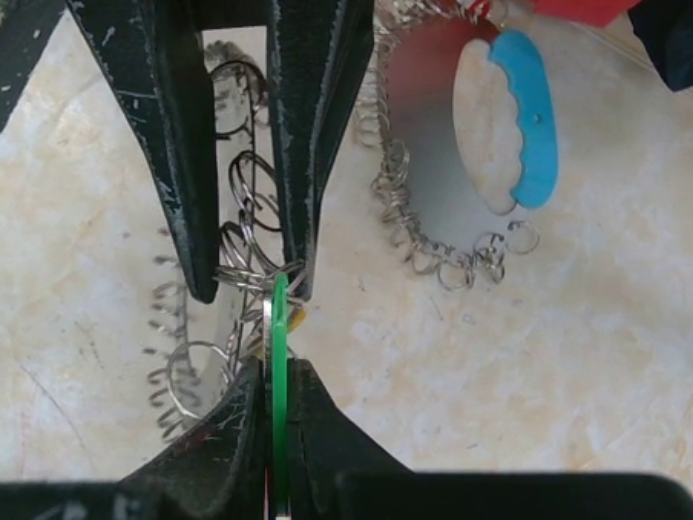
Input: Between point x=22, y=204 and point x=480, y=433, which is nearer the lens? Reply in plain English.
Output: That's point x=22, y=204.
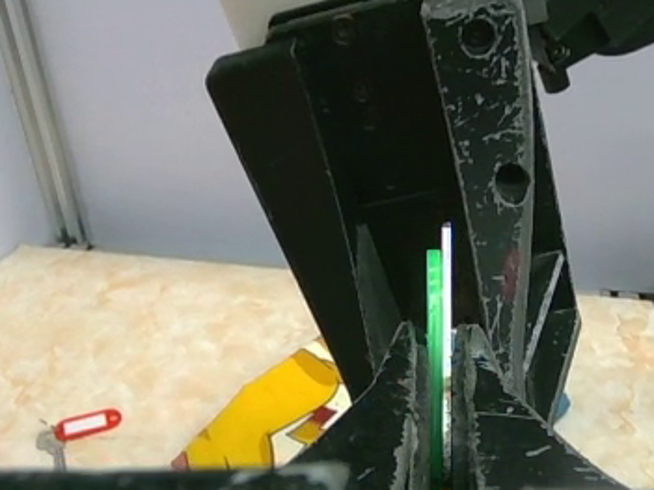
Input: Between point x=459, y=360 and point x=366, y=84, which is nearer the lens? Reply in plain English.
Output: That's point x=459, y=360.
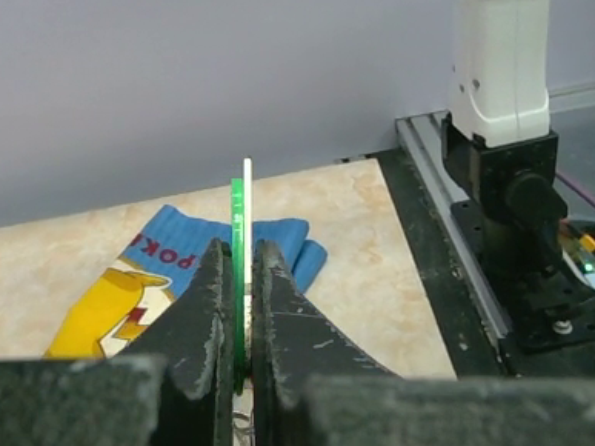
Input: Between point x=335, y=46 and point x=99, y=312, which is nearer the lens? Reply in plain English.
Output: That's point x=99, y=312.
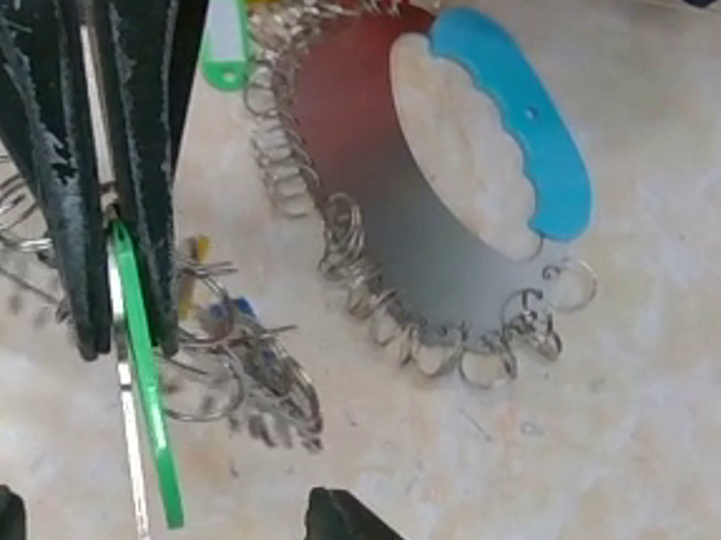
Input: Between point x=164, y=116 and point x=458, y=8, which is nearer the lens? Reply in plain English.
Output: That's point x=164, y=116.
